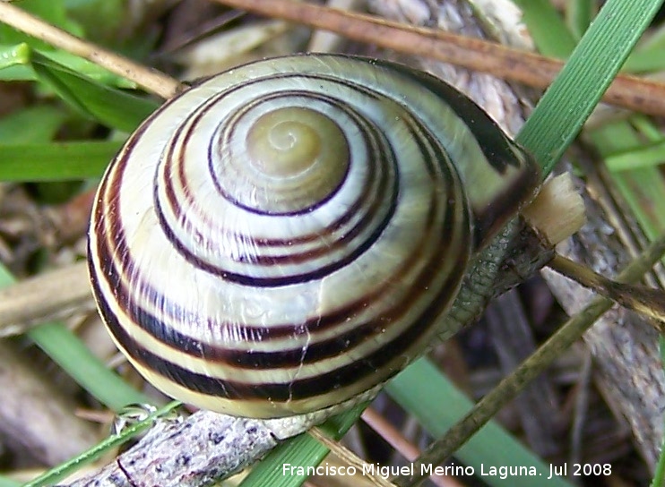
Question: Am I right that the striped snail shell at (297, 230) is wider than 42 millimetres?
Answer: no

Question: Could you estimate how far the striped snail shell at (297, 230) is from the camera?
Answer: roughly 45 millimetres

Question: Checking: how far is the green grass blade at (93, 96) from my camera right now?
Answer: roughly 61 millimetres

